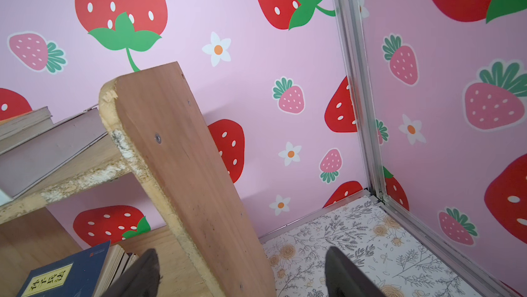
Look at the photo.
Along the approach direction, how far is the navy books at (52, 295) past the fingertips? 131 millimeters
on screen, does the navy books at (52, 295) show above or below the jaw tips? Below
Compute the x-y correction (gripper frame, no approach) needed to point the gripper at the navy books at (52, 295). Left: 291 millimeters, then down: 258 millimeters
